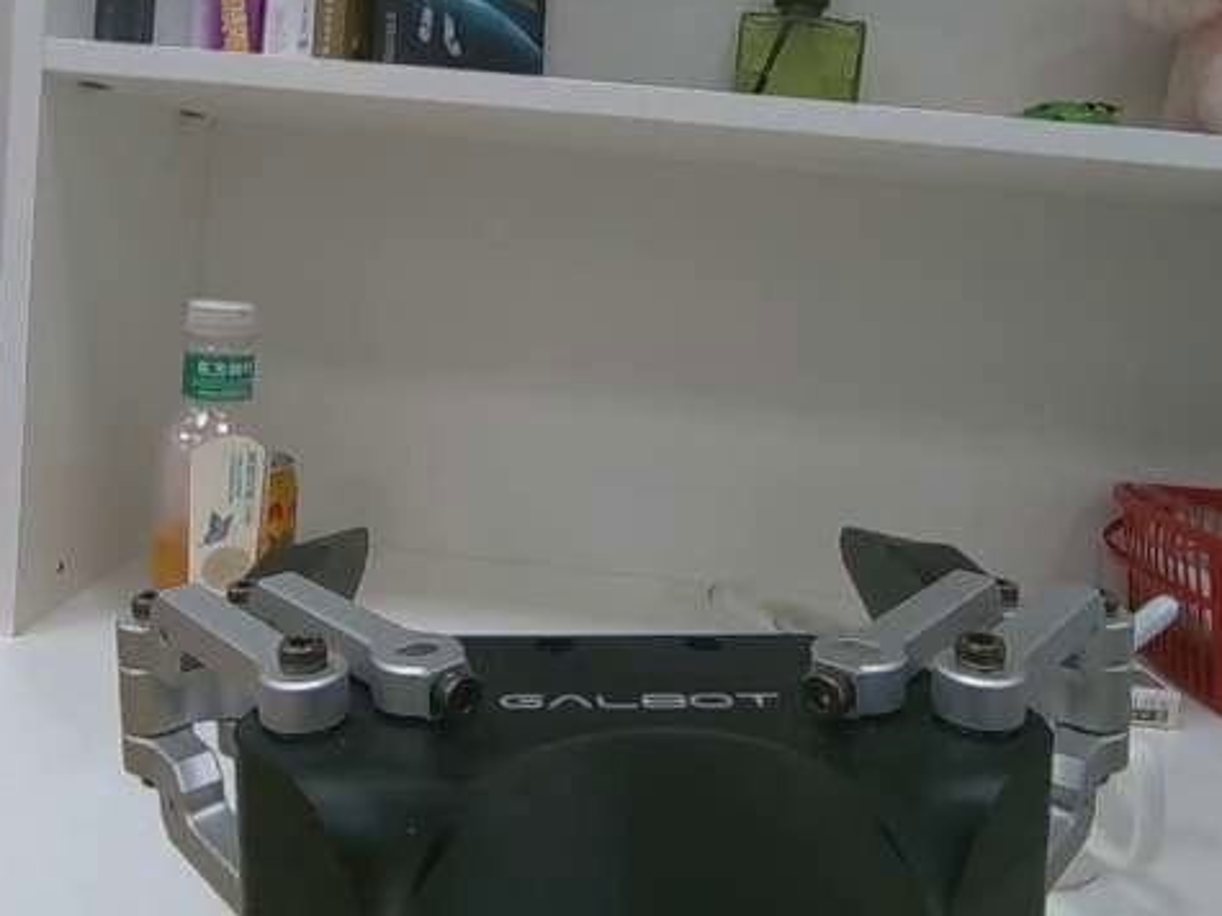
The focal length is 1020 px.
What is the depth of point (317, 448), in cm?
79.8
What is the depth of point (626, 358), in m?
0.777
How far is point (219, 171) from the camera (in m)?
0.784
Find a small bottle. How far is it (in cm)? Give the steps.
Position in the image: (821, 55)
Edge pixels: (738, 30), (864, 43)
Apparent span = √((864 - 738)² + (43 - 30)²) = 127 px
True span ≈ 8.7 cm
Distance = focal length · true span / apparent span = 1020 · 8.7 / 127 = 69.9 cm
